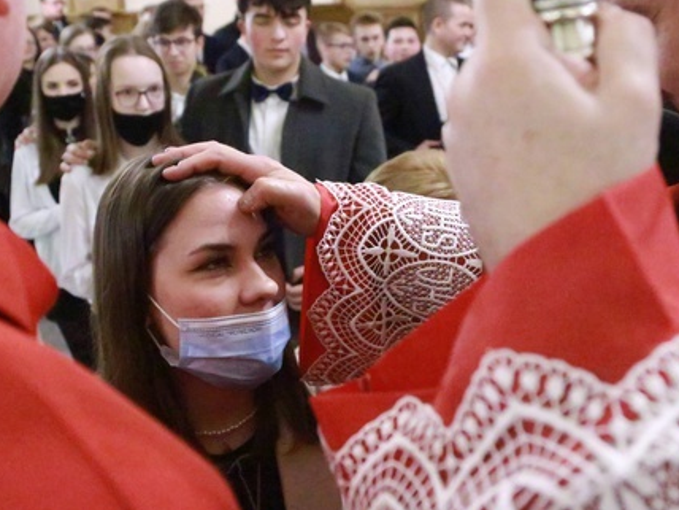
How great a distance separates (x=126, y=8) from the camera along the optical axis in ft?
51.8

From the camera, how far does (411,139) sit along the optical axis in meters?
5.33

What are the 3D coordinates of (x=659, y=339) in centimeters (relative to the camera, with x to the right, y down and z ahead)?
(25, 6, 67)

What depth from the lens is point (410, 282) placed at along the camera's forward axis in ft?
5.60

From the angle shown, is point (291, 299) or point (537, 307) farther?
point (291, 299)

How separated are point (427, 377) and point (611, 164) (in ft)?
1.01

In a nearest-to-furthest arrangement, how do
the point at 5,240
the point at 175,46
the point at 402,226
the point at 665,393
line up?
1. the point at 665,393
2. the point at 5,240
3. the point at 402,226
4. the point at 175,46

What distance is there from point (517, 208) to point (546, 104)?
0.30 ft

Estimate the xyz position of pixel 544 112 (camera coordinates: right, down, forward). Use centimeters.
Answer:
(16, -11, 69)

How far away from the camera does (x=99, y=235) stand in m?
2.09

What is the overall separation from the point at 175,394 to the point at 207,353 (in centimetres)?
19

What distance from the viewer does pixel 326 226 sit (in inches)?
68.4

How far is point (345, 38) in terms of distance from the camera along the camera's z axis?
8.03 metres

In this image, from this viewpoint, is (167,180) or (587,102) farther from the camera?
(167,180)

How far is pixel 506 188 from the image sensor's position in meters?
0.73

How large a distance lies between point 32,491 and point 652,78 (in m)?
0.61

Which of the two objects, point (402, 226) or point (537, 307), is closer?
point (537, 307)

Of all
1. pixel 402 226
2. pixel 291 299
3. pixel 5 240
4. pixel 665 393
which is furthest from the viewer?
pixel 291 299

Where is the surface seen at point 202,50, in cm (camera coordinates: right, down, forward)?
(-113, -169, 727)

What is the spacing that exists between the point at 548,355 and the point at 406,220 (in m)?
1.06

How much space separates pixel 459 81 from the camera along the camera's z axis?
758mm

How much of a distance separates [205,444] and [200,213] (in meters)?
0.52

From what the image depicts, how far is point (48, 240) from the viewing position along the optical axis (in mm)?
3888
